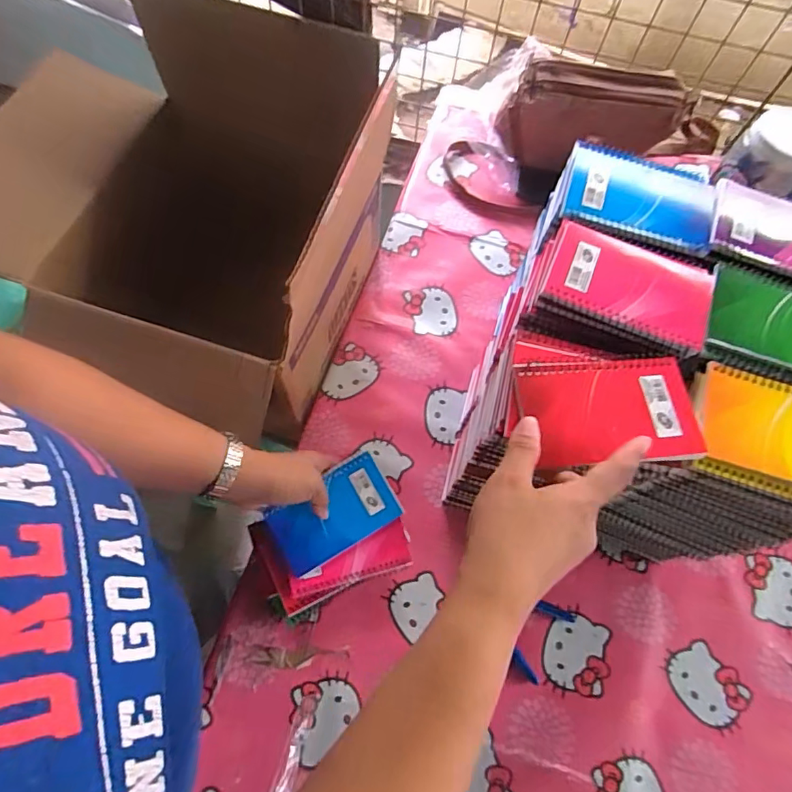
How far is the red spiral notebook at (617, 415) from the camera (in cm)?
39.1
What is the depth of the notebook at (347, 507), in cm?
56.1
